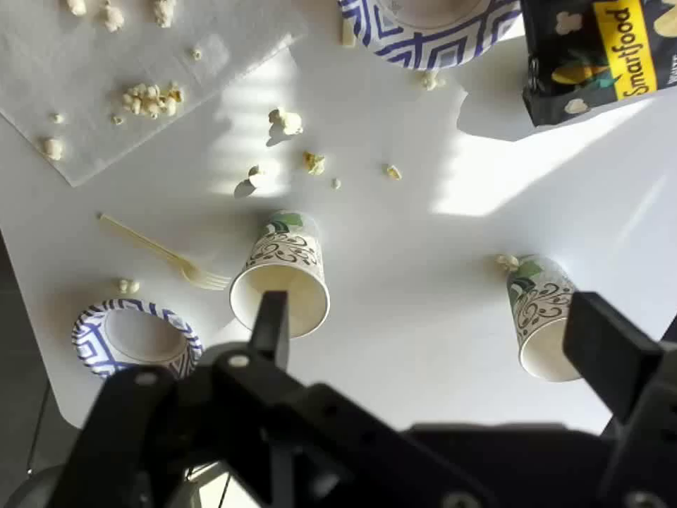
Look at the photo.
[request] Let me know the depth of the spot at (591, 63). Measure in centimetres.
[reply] 39.0 cm
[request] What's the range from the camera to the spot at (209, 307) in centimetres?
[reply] 61.7 cm
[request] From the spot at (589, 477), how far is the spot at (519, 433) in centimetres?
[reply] 1.4 cm
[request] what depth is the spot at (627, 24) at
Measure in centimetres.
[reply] 37.0 cm
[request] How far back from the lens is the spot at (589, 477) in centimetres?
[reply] 8.4 cm
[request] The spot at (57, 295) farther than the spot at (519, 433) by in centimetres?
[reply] 52.1 cm
